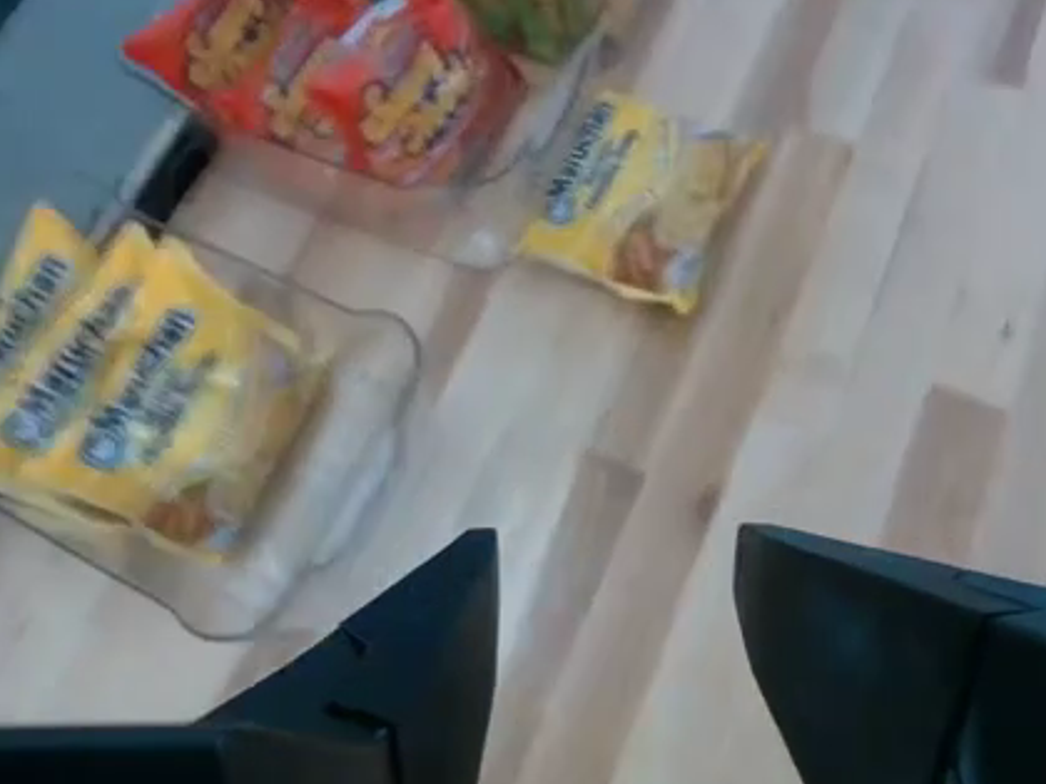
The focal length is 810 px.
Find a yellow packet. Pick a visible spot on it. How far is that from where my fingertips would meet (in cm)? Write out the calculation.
Where the fingertips would meet: at (615, 567), depth ≈ 11.0 cm
Yellow packet: at (651, 177), depth ≈ 47.9 cm
Forward = object depth - fingertip depth = 47.9 - 11.0 = 36.9 cm
Right of the fingertips ≈ 5.6 cm
Down from the fingertips ≈ -16.7 cm
Distance = √(forward² + right² + down²) = √(36.9² + 5.6² + (-16.7)²) = 40.9 cm
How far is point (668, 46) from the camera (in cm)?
56.6
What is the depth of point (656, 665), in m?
0.43
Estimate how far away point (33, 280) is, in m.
0.41
